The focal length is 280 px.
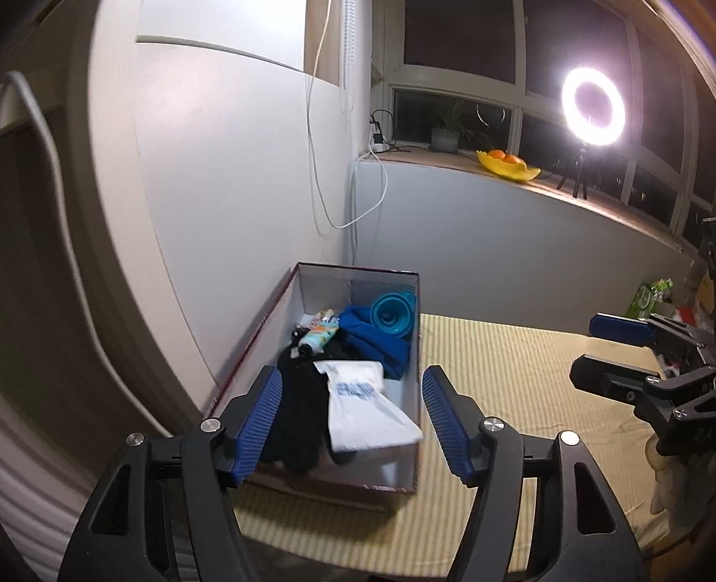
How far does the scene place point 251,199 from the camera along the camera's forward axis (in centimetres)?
28.1

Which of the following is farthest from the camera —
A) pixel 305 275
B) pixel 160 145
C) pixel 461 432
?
pixel 305 275

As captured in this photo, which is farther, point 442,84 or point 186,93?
point 442,84

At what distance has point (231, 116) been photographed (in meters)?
0.206

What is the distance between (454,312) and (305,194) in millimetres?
648

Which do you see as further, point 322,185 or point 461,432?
point 322,185

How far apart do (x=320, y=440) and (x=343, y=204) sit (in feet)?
2.016

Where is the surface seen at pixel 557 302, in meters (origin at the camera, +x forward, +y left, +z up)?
(0.785, -0.692, -0.036)

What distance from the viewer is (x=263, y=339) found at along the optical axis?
32.7 cm

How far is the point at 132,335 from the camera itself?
0.503ft

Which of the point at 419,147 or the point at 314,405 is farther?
the point at 419,147

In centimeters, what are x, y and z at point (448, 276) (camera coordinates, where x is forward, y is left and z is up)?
(82.2, -27.7, 4.6)

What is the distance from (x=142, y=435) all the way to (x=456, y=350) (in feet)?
1.381

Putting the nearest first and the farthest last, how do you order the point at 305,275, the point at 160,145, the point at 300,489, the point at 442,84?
the point at 160,145 → the point at 300,489 → the point at 305,275 → the point at 442,84

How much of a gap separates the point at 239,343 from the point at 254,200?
0.545ft

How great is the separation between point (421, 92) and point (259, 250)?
1.324 meters

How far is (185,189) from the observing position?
0.586 feet

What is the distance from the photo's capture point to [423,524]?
0.664 ft

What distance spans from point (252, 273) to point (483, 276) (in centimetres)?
70.6

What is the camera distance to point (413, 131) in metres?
1.257

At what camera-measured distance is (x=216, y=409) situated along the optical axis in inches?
8.52

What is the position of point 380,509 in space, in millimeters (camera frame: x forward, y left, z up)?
(207, -23, -211)

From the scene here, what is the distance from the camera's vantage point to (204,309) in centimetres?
22.8
